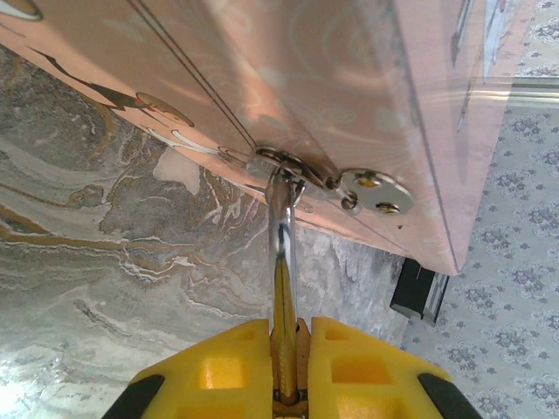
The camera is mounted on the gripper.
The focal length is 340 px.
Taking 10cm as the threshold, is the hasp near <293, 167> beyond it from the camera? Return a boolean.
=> False
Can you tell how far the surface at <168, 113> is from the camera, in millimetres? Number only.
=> 80
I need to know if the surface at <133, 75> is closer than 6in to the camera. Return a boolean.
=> True
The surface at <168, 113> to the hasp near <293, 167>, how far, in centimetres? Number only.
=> 3.3
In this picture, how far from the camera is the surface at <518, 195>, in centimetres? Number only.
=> 64.7
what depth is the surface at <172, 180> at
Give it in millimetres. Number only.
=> 120
